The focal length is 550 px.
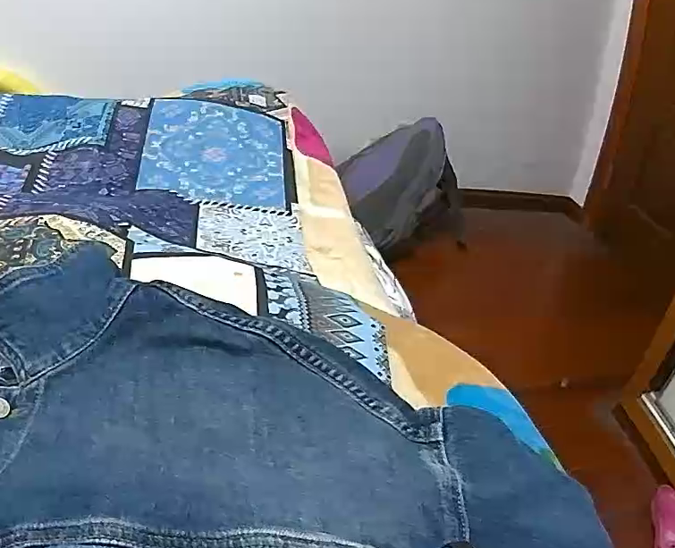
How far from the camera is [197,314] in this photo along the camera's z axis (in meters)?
0.319

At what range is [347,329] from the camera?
0.363 metres

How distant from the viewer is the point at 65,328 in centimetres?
30.5

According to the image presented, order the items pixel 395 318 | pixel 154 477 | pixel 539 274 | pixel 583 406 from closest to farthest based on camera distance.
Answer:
pixel 154 477, pixel 395 318, pixel 583 406, pixel 539 274

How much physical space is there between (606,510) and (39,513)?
1.113 m

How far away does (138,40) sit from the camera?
1325 millimetres

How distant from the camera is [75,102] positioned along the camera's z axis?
0.718 meters

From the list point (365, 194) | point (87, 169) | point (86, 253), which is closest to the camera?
point (86, 253)

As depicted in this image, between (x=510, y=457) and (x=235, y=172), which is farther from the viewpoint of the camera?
(x=235, y=172)

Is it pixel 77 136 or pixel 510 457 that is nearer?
pixel 510 457

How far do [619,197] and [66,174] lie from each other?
1.941 m

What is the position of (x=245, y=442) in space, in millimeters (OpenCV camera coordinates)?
(-45, 84, 266)

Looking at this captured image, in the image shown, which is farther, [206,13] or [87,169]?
[206,13]

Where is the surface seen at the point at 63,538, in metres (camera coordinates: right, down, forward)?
(-0.103, 0.100, 0.173)

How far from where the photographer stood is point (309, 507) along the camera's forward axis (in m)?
0.227

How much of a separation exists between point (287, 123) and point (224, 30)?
2.487ft

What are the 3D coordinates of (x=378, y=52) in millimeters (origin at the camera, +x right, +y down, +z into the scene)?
(157, -678, 1602)

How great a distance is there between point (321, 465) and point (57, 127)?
628 mm

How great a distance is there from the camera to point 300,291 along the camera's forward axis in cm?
38.6

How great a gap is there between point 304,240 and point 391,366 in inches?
12.53

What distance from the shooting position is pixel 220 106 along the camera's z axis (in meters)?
0.778

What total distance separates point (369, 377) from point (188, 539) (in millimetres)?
167

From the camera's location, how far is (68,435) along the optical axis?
25.3 cm
